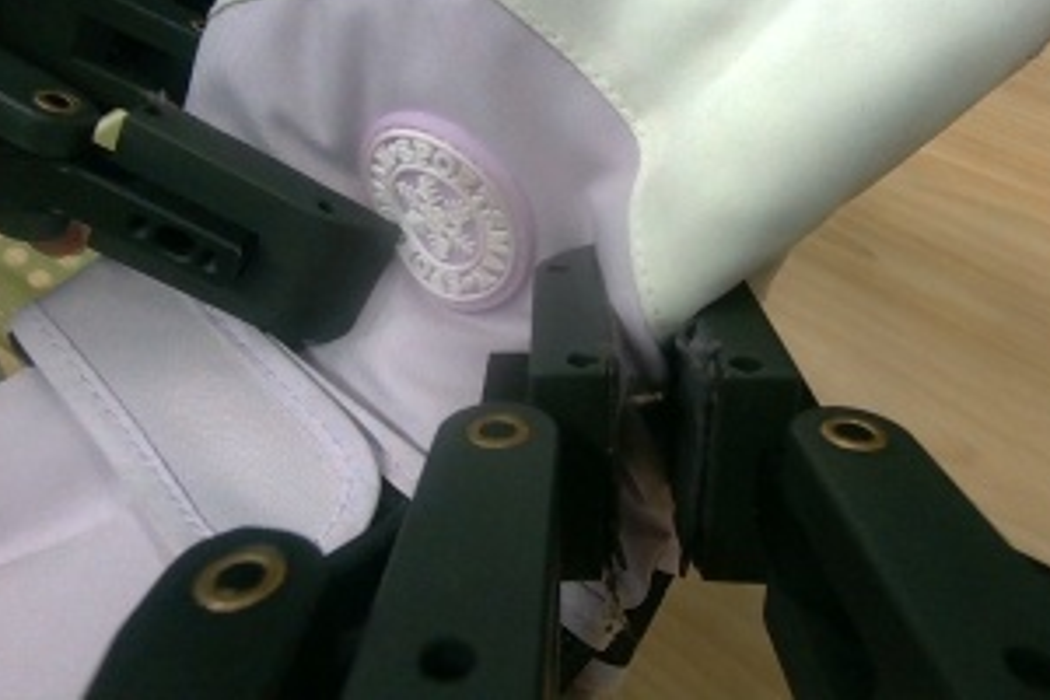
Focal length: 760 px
Prompt: If the photo were cut vertically halfway between the glove and the round embossed badge, would the round embossed badge be on the left or right piece?
Response: left

Prompt: If the glove is nudged a bit to the left in the camera view, does the horizontal gap between it and the round embossed badge shrink?
Response: yes

